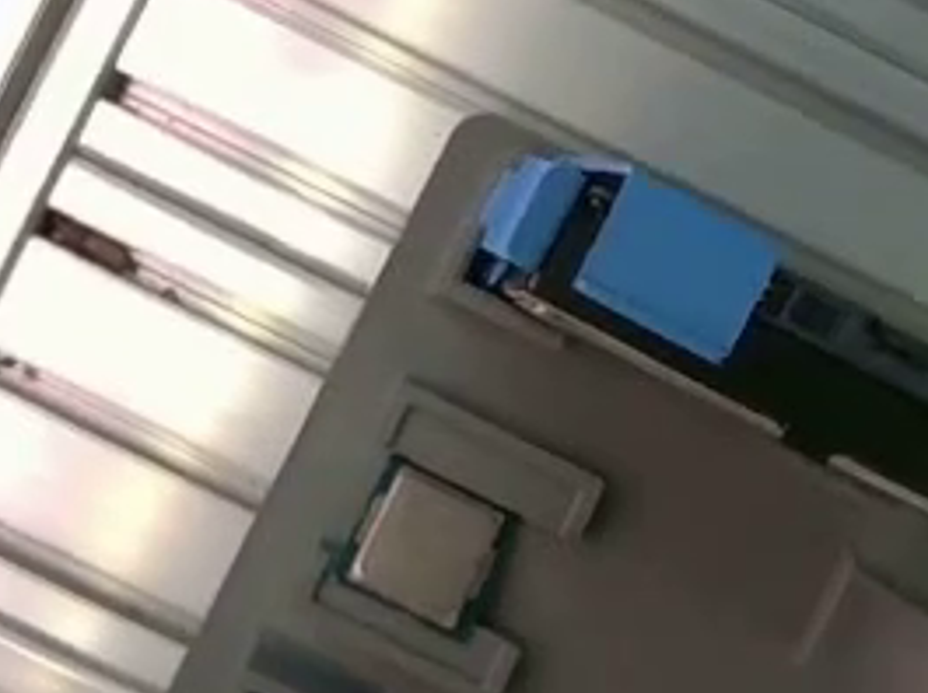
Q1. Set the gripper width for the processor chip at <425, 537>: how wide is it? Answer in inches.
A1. 1.4 inches

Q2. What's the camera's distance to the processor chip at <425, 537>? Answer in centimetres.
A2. 35.0 centimetres

